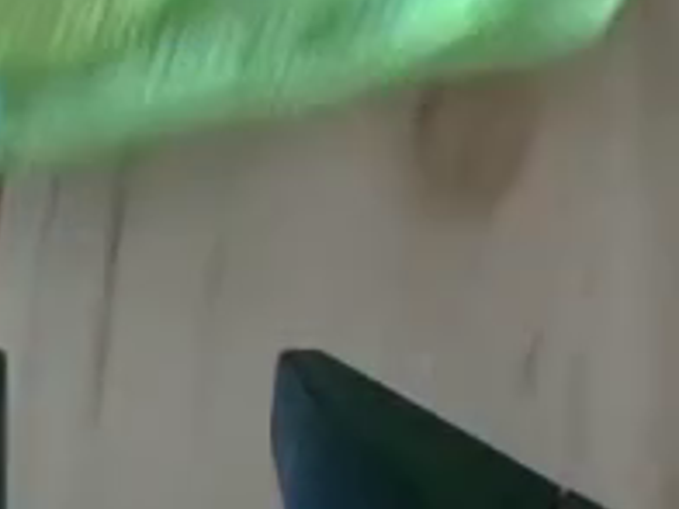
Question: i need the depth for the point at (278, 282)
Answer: 15.7 centimeters.

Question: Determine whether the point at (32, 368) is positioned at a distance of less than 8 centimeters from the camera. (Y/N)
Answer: N.

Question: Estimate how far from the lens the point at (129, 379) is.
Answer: 14.9 centimeters.

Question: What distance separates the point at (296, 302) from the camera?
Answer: 15.6 centimeters.

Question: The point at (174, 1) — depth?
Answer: 14.9 centimeters.

